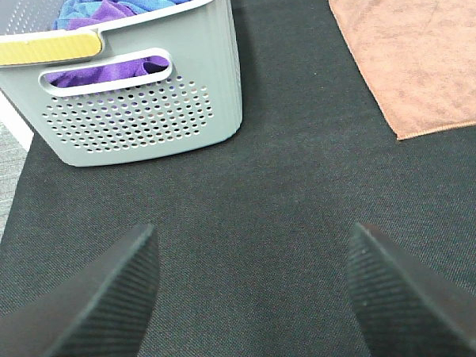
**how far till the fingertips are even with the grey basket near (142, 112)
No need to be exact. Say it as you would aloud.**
Twelve inches.

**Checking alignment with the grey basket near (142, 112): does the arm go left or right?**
Left.

